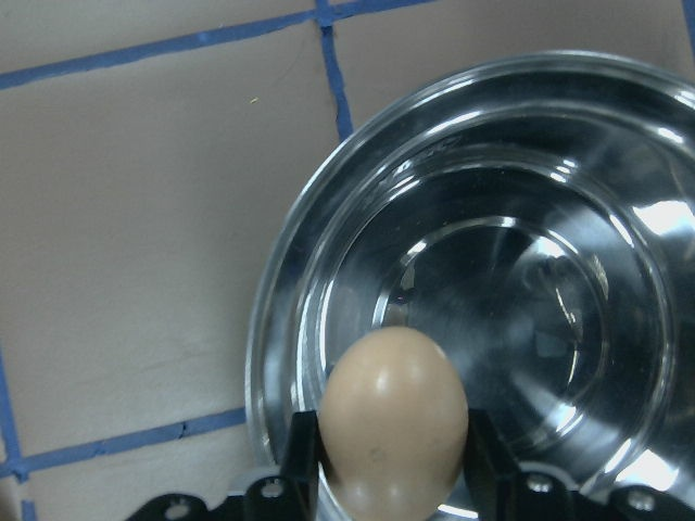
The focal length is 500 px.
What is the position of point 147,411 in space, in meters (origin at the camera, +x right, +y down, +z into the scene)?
(-0.123, 0.092, 0.301)

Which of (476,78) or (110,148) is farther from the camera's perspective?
(110,148)

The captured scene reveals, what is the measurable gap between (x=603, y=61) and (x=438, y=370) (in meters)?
0.129

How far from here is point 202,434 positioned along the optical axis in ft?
0.988

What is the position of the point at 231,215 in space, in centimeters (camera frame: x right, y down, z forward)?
(-7.4, -2.7, 30.7)

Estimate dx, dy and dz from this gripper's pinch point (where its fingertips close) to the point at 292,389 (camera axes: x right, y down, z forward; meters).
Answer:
(-0.037, -0.004, 0.050)

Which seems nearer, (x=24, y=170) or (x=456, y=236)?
(x=456, y=236)

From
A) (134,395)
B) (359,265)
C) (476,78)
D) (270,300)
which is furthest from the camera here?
(134,395)

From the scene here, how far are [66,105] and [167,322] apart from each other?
148 millimetres

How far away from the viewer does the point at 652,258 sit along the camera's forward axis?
0.826 ft

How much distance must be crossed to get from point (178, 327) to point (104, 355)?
47 mm

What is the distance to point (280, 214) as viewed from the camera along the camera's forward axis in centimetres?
30.8

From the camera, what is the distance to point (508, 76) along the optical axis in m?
0.181

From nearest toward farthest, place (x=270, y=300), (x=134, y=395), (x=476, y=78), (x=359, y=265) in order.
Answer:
(x=476, y=78) → (x=270, y=300) → (x=359, y=265) → (x=134, y=395)

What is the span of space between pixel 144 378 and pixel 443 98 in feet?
0.778

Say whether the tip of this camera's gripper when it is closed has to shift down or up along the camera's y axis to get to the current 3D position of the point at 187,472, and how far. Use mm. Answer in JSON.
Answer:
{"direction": "down", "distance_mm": 69}

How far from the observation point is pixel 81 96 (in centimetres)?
31.0

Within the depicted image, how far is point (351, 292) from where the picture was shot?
0.249 meters

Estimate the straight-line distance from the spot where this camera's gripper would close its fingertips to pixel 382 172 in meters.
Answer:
0.103

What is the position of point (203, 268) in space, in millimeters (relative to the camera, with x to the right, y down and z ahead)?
(-90, 6, 305)

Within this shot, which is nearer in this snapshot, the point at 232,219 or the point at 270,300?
the point at 270,300

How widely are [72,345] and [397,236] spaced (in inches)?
8.19

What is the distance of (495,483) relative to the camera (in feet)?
0.370

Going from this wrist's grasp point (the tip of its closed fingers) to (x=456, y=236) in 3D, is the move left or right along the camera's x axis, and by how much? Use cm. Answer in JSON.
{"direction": "right", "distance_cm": 4.3}

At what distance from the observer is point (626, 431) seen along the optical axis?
26.0cm

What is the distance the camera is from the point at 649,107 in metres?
0.193

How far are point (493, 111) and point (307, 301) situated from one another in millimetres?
110
